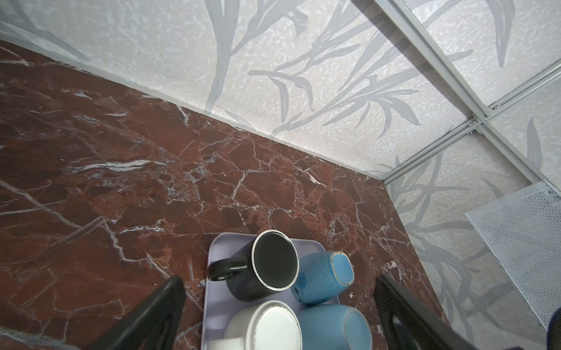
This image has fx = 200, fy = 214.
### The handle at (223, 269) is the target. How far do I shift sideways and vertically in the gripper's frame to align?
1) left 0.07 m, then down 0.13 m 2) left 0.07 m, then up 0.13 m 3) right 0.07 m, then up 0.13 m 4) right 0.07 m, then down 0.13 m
1

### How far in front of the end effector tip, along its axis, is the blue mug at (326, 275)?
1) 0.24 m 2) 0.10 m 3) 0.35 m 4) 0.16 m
4

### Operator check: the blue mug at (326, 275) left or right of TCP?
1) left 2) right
2

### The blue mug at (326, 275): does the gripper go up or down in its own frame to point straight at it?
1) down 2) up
1

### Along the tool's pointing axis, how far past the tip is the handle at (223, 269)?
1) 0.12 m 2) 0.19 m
1

